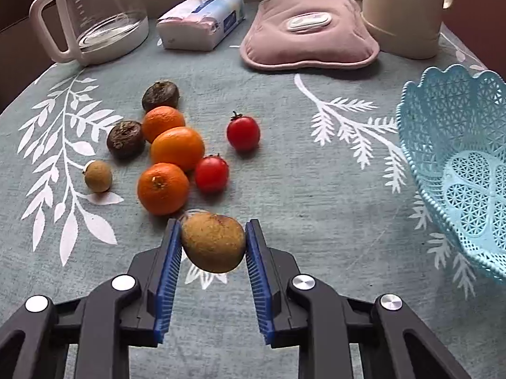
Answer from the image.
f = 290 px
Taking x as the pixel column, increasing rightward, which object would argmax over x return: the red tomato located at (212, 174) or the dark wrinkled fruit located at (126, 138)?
the red tomato

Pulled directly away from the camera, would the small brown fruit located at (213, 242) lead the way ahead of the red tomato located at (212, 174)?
no

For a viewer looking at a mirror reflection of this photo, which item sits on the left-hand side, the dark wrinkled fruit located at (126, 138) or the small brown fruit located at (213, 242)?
the small brown fruit

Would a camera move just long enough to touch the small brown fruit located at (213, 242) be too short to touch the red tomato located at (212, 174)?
yes

